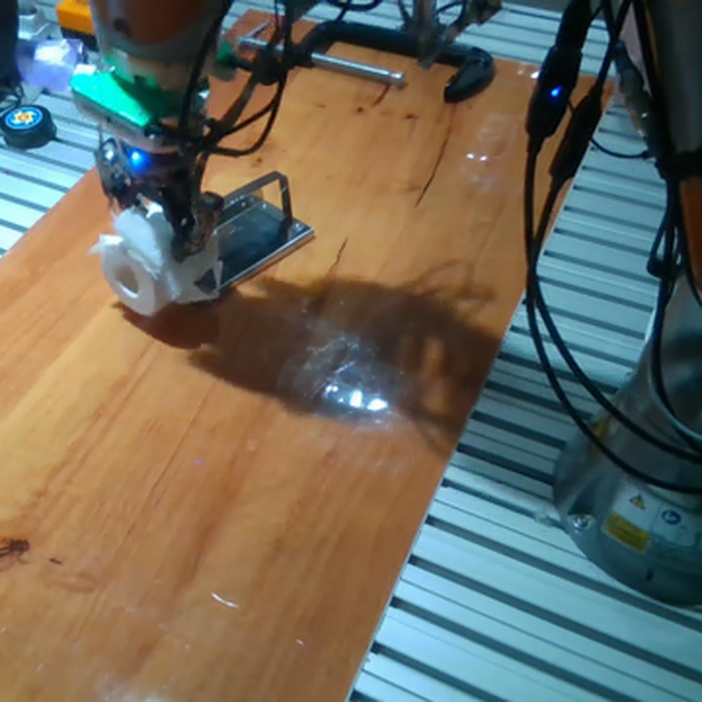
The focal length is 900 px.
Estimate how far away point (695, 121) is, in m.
0.494
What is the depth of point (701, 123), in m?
0.492
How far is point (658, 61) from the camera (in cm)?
51.0
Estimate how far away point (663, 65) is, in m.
0.504
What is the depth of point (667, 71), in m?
0.502
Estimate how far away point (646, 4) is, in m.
0.504
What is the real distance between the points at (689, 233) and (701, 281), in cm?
2.9
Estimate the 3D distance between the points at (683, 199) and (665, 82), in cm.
6.7
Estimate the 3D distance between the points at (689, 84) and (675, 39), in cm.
2.5
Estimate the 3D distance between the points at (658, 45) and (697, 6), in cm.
3.7
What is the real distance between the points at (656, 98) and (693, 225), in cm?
7.8
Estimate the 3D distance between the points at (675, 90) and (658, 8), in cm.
4.5
